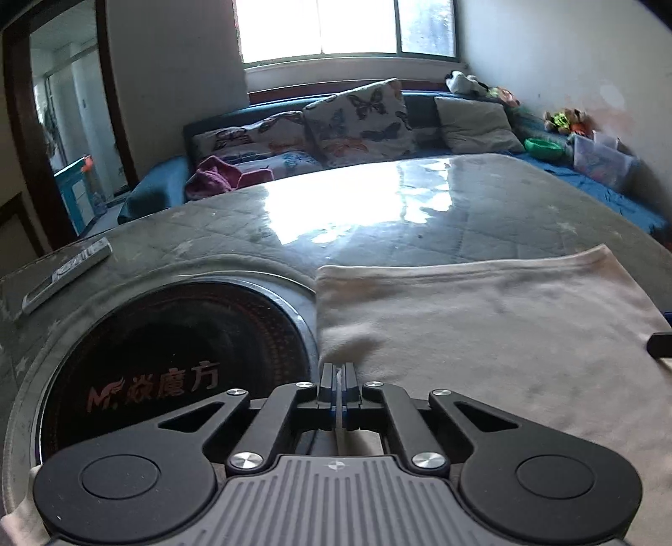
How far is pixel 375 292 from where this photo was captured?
0.712ft

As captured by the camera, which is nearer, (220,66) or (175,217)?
(175,217)

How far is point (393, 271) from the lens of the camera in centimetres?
23.2

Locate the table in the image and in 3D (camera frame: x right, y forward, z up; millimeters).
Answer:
(420, 219), at (87, 315, 83)

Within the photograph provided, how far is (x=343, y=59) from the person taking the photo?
196.2cm

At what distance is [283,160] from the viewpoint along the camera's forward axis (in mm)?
1419

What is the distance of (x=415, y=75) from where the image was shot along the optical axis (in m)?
2.174

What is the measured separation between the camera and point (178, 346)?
20.6cm

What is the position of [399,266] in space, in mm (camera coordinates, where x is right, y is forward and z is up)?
(50, 249, 25)

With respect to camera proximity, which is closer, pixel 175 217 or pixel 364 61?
pixel 175 217

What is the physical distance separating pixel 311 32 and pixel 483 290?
2.736m

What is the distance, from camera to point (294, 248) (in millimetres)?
288

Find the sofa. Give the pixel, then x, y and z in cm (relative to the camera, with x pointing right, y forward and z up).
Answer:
(420, 109), at (53.0, 169.4, 120.7)

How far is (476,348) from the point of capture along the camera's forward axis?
0.172 m

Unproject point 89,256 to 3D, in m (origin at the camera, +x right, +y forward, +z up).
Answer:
(-0.321, 0.306, 0.053)

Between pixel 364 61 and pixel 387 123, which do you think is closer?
pixel 387 123

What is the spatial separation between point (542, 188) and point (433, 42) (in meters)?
2.884

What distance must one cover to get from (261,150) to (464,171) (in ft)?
4.267

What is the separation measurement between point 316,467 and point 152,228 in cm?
42.8
